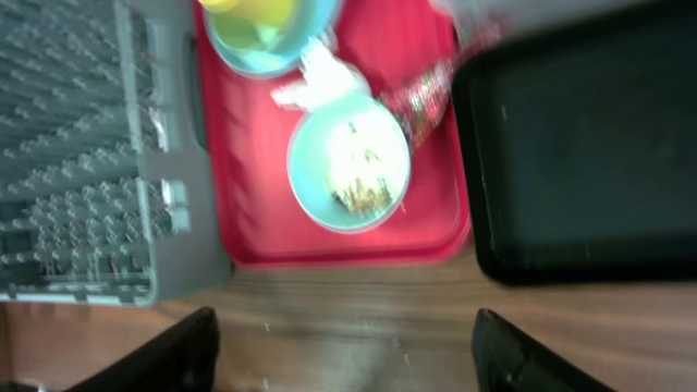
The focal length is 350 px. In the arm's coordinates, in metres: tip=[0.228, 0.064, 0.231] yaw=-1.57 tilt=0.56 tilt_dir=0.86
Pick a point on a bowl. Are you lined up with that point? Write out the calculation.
Bowl: at (308, 151)
Going straight down, the gripper lands at: (463, 217)
Error right in the picture ≈ -0.147 m
Error up in the picture ≈ 0.058 m
Picture right, in the arm's axes = (cos(yaw), sin(yaw)) = (cos(-1.57), sin(-1.57)) = (0.001, -1.000)
Picture up, in the arm's axes = (-sin(yaw), cos(yaw)) = (1.000, 0.001)
Move = error right × picture right + error up × picture up = -0.147 × (0.001, -1.000) + 0.058 × (1.000, 0.001) = (0.058, 0.147) m
Goal = tip + move = (0.228, 0.064) + (0.058, 0.147) = (0.286, 0.211) m
Length of the move = √(0.058² + 0.147²) = 0.158 m
Lined up (within 0.02 m)? 0.158 ≥ 0.02, so no
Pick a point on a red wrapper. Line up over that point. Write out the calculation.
Red wrapper: at (417, 102)
Going straight down, the gripper lands at: (463, 217)
Error right in the picture ≈ -0.041 m
Error up in the picture ≈ 0.100 m
Picture right, in the arm's axes = (cos(yaw), sin(yaw)) = (cos(-1.57), sin(-1.57)) = (0.001, -1.000)
Picture up, in the arm's axes = (-sin(yaw), cos(yaw)) = (1.000, 0.001)
Move = error right × picture right + error up × picture up = -0.041 × (0.001, -1.000) + 0.100 × (1.000, 0.001) = (0.100, 0.041) m
Goal = tip + move = (0.228, 0.064) + (0.100, 0.041) = (0.328, 0.105) m
Length of the move = √(0.100² + 0.041²) = 0.108 m
Lined up to begin with (within 0.02 m)? 0.108 ≥ 0.02, so no
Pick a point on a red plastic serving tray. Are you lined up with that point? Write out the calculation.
Red plastic serving tray: at (395, 36)
Going straight down, the gripper lands at: (463, 217)
Error right in the picture ≈ -0.067 m
Error up in the picture ≈ 0.168 m
Picture right, in the arm's axes = (cos(yaw), sin(yaw)) = (cos(-1.57), sin(-1.57)) = (0.001, -1.000)
Picture up, in the arm's axes = (-sin(yaw), cos(yaw)) = (1.000, 0.001)
Move = error right × picture right + error up × picture up = -0.067 × (0.001, -1.000) + 0.168 × (1.000, 0.001) = (0.168, 0.067) m
Goal = tip + move = (0.228, 0.064) + (0.168, 0.067) = (0.396, 0.131) m
Length of the move = √(0.168² + 0.067²) = 0.181 m
Lined up (within 0.02 m)? 0.181 ≥ 0.02, so no
